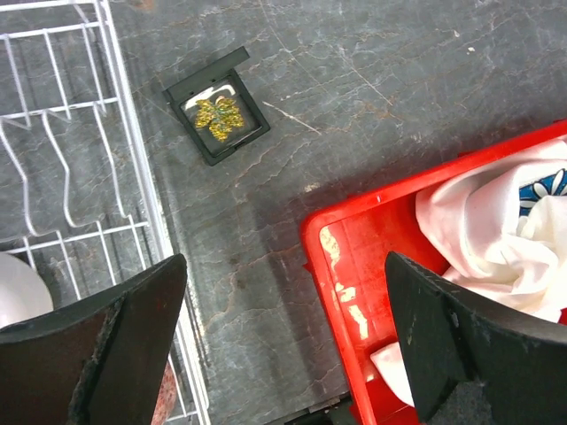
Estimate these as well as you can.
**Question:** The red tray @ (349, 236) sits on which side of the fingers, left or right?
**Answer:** Right.

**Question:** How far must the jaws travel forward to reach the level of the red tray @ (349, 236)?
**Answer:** Roughly 138 mm.

